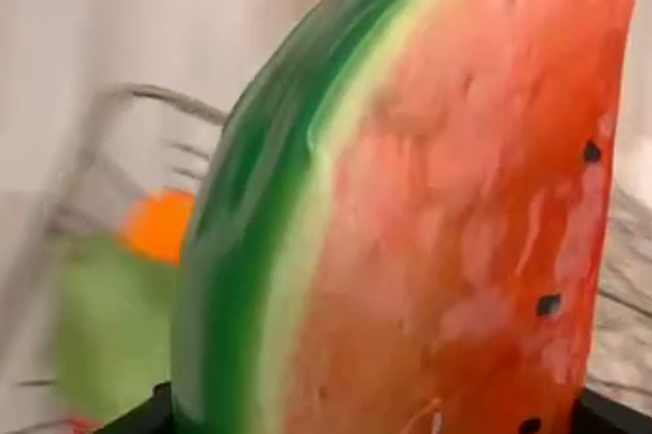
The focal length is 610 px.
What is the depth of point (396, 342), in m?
0.070
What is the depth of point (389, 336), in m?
0.069
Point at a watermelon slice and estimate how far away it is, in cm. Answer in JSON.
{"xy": [406, 300], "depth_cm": 6.9}
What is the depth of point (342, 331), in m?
0.066
